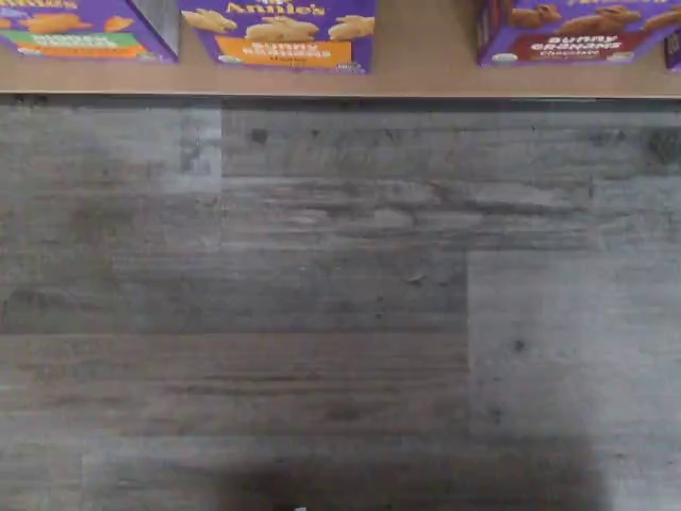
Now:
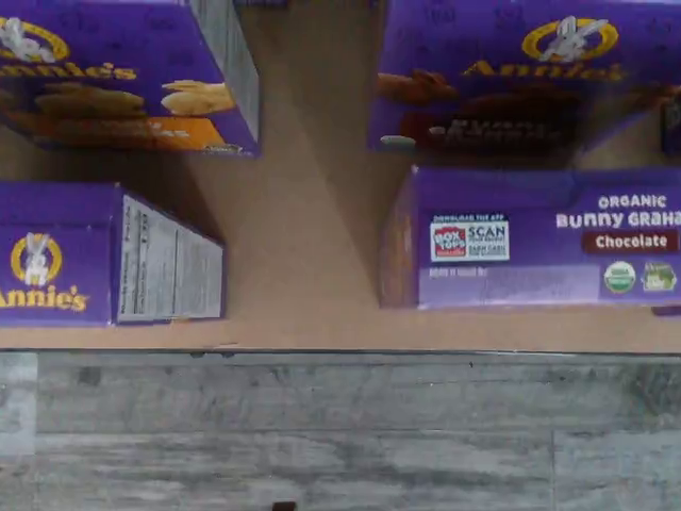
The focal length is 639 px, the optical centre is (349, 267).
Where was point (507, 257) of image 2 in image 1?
out of view
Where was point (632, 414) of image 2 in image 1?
[649, 164]
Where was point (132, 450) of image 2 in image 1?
[290, 189]
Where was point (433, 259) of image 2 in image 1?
out of view
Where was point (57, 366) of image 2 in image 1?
[236, 128]
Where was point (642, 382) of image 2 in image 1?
[657, 141]
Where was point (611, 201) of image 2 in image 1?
out of view
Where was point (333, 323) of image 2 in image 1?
[444, 77]
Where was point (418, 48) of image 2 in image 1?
out of view
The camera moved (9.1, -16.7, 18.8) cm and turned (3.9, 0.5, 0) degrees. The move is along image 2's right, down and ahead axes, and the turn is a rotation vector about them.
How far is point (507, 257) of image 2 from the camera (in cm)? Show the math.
Match in image 1: out of view, so can't triangulate
Estimated depth ≈ 20.3 cm
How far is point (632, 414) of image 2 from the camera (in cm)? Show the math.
Match in image 1: (649, 164)
Lens distortion: small
With the camera's turn undone = (649, 164) rotated by (-3.9, -0.5, 0) degrees = (640, 209)
Disparity in y = 209 - 414 = -205 px
Pixels from centre = 209 - 267 = -58 px
Depth = (focal length × move down - pixels from centre × move ahead) / disparity = (639 × (-16.7) - (-58) × 18.8) / (-205) = (-10671.3 - (-1090.4)) / (-205) = -9580.9 / (-205) = 46.7 cm
